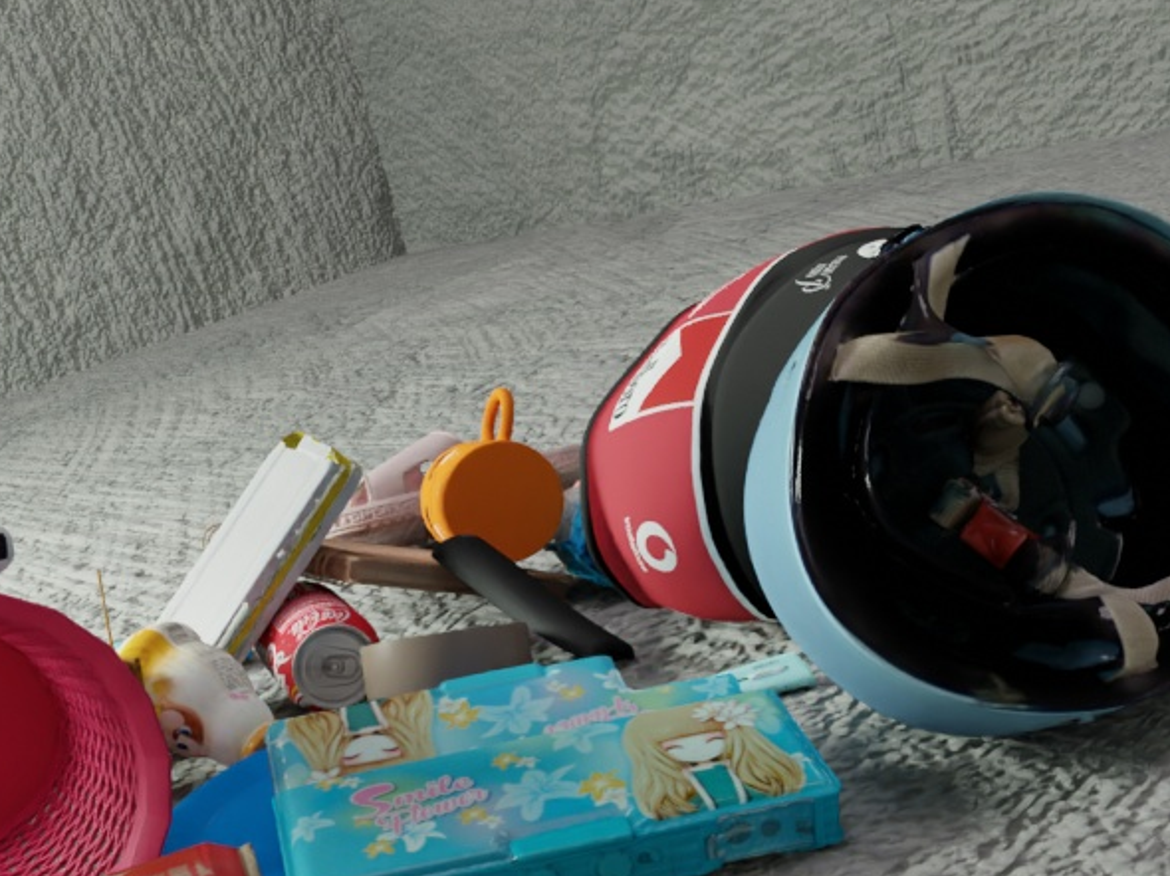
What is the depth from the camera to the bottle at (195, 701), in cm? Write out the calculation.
Edges: (160, 622), (235, 761)
True span parallel to the image plane ≈ 8.8 cm
Span in the image = √((235 - 160)² + (761 - 622)²) = 158 px
Focal length ≈ 1820 px
Distance = focal length × true span / span in the image = 1820 × 8.8 / 158 = 101.4 cm
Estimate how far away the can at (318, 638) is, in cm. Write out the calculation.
Edges: (265, 630), (364, 696)
True span parallel to the image plane ≈ 7.1 cm
Span in the image = √((364 - 265)² + (696 - 630)²) = 119 px
Distance = focal length × true span / span in the image = 1820 × 7.1 / 119 = 108.6 cm
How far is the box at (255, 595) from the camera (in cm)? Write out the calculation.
Edges: (308, 433), (191, 750)
True span parallel to the image plane ≈ 20.3 cm
Span in the image = √((308 - 191)² + (750 - 433)²) = 338 px
Distance = focal length × true span / span in the image = 1820 × 20.3 / 338 = 109.3 cm
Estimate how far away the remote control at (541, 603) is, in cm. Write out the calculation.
Edges: (445, 539), (616, 661)
True span parallel to the image plane ≈ 12.2 cm
Span in the image = √((616 - 445)² + (661 - 539)²) = 210 px
Distance = focal length × true span / span in the image = 1820 × 12.2 / 210 = 105.7 cm
